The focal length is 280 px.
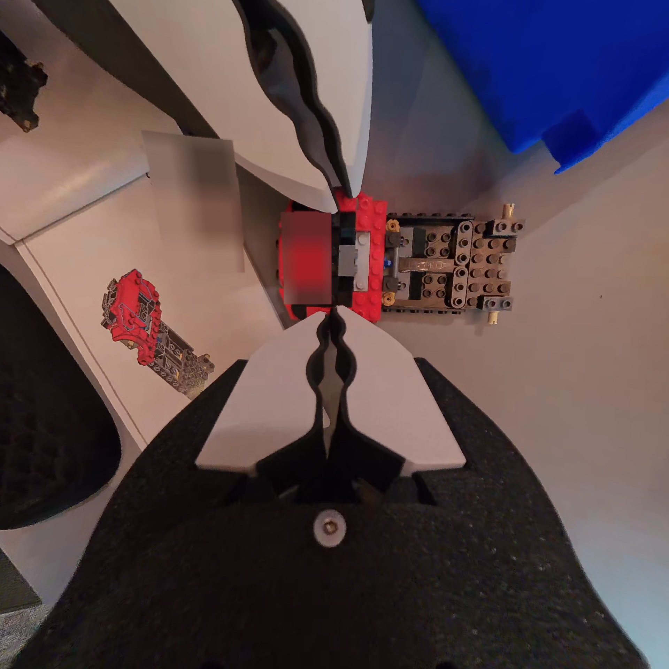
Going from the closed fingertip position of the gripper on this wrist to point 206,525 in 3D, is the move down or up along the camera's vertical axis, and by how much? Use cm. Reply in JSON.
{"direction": "down", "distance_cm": 4.4}

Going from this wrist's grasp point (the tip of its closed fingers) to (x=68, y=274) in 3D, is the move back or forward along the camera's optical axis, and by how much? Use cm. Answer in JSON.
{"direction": "forward", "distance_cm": 2.9}

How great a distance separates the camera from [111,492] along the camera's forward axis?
0.20 m

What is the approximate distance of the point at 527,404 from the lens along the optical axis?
180 mm

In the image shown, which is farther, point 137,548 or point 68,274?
point 68,274

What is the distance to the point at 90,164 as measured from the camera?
6.18 inches

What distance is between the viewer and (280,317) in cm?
17.6

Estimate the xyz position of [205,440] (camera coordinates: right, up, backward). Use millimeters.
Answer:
(-32, -26, -69)

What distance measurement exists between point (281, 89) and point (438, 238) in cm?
11.9

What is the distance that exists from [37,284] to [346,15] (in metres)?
0.22

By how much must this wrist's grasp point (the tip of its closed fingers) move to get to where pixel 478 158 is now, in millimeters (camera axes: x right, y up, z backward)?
(82, 89, -14)

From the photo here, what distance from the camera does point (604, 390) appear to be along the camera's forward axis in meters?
0.18

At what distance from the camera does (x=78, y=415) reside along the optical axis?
17.7cm

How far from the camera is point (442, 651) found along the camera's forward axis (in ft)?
0.12

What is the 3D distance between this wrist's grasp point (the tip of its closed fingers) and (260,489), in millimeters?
96

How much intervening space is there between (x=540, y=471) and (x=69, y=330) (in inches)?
12.61

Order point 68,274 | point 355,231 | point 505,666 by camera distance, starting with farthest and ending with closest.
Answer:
point 68,274
point 355,231
point 505,666

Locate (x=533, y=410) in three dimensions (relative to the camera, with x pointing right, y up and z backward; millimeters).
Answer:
(128, -49, -181)

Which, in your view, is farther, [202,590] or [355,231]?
[355,231]

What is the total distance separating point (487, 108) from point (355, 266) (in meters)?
0.10

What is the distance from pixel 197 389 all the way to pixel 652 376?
0.29 m

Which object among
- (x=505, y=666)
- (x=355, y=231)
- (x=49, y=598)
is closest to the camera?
(x=505, y=666)

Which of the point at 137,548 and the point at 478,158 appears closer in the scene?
the point at 137,548

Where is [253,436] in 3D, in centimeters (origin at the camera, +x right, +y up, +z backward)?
(-2.0, -2.5, -7.0)

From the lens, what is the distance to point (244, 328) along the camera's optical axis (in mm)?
176

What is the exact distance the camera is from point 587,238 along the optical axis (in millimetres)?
162

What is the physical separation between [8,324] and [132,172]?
0.389ft
